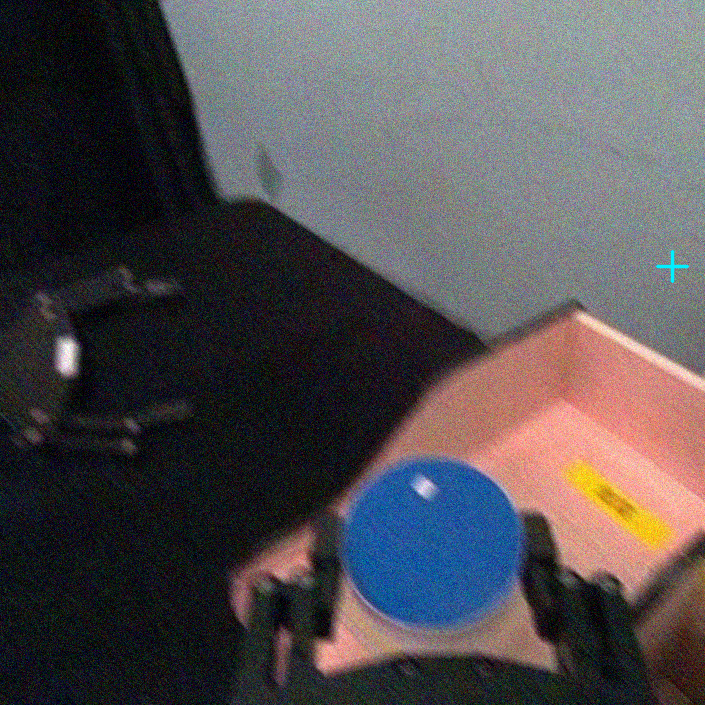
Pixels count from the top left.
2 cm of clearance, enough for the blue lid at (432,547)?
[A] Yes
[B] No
B
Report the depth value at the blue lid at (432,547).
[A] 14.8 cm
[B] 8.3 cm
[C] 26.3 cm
A
